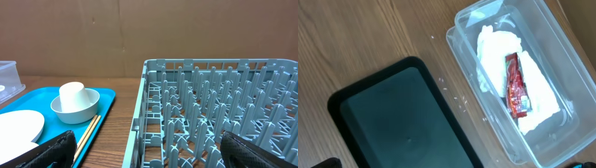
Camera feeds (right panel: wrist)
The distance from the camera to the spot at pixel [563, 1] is 59.8 cm.
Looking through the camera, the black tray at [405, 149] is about 46.5 cm away.
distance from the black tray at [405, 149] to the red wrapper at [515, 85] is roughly 25.1 cm
